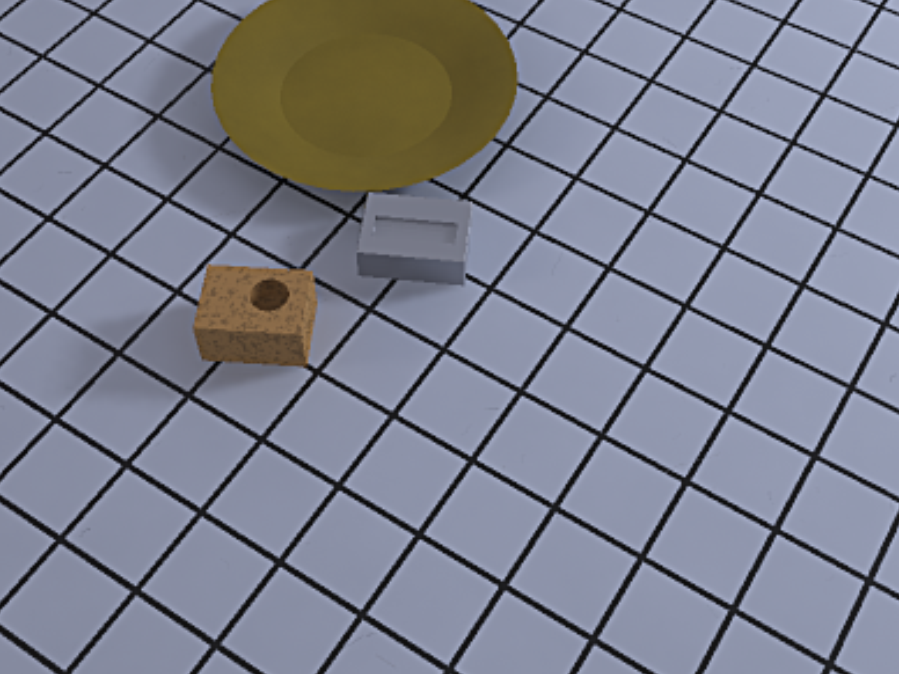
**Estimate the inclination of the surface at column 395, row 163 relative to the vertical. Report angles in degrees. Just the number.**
68

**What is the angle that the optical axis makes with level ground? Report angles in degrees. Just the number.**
56

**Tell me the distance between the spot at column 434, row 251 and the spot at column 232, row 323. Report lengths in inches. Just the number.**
5

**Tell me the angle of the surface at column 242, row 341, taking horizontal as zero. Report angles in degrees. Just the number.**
88

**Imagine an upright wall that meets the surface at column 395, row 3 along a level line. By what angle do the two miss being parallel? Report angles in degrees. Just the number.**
67

